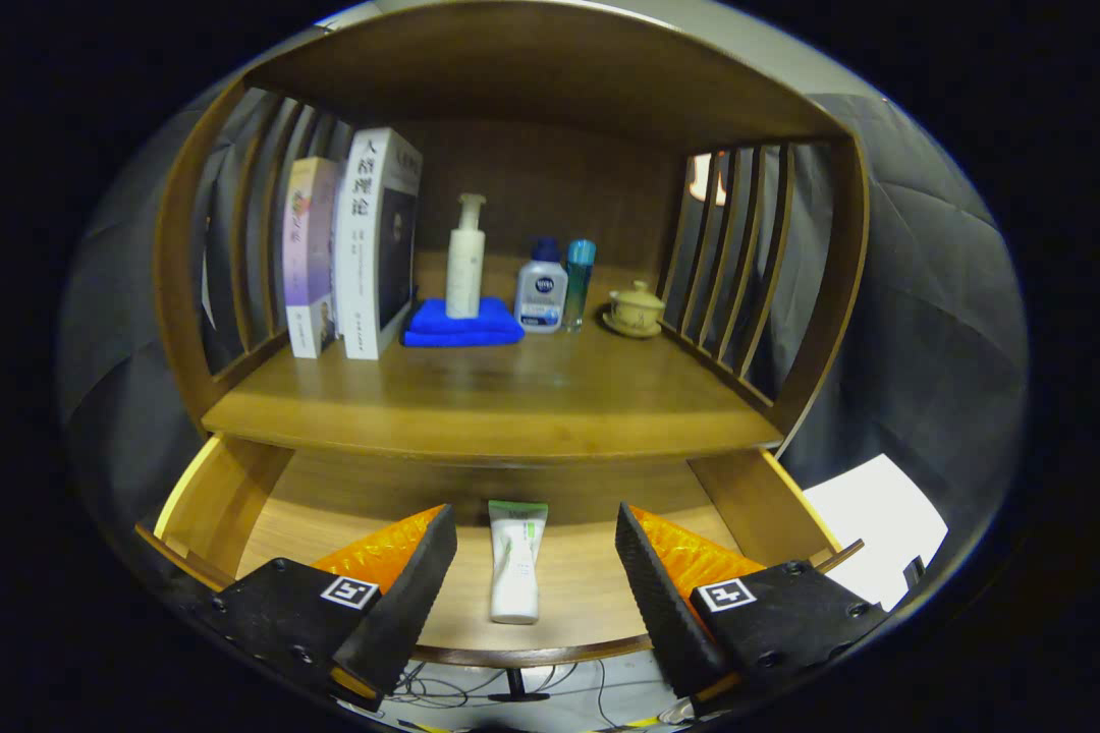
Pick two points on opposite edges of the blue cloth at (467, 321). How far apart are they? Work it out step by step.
Actual span ~ 12.1 cm
Edges: (410, 324), (515, 320)
Apparent span = sqrt((515 - 410)**2 + (324 - 320)**2) = 105 px
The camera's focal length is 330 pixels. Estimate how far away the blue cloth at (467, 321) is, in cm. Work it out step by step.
Distance = focal length * actual span / apparent span = 330 * 12.1 / 105 = 38.0 cm
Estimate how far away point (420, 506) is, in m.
0.280
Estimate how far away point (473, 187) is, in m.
0.410
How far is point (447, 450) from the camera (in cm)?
20.6
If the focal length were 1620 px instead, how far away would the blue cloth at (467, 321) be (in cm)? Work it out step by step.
Distance = focal length * actual span / apparent span = 1620 * 12.1 / 105 = 186.7 cm
